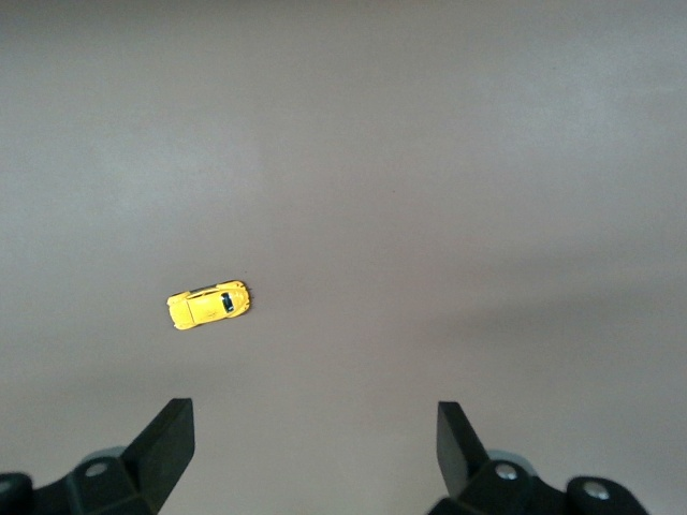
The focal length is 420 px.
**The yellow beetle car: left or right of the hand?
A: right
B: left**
B: left

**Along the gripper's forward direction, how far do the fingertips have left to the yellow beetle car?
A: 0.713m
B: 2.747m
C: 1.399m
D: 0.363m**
D: 0.363m

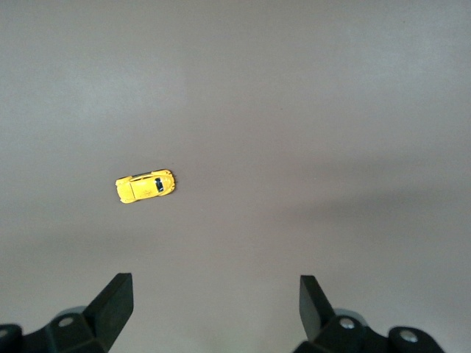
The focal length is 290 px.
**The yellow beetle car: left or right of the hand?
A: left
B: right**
A: left

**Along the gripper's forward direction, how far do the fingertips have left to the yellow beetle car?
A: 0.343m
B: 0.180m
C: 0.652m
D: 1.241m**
A: 0.343m

